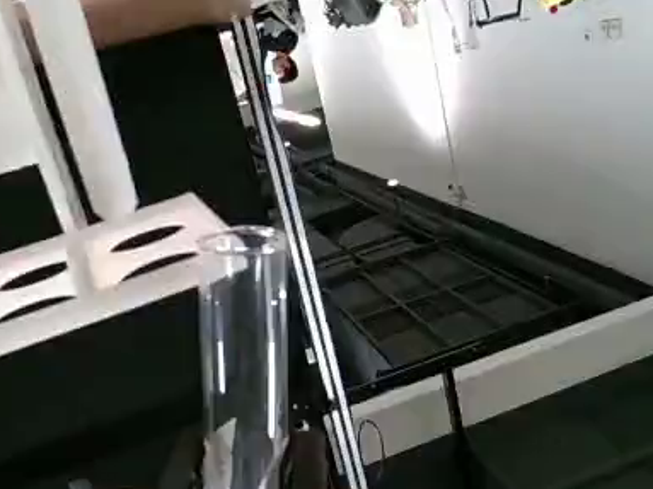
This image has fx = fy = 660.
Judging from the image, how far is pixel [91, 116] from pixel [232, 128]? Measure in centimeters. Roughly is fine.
That's roughly 122 centimeters.

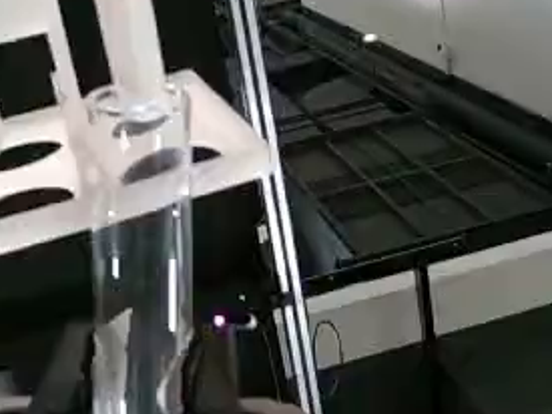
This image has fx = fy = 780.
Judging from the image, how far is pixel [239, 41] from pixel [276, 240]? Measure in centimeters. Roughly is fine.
That's roughly 39 centimeters.

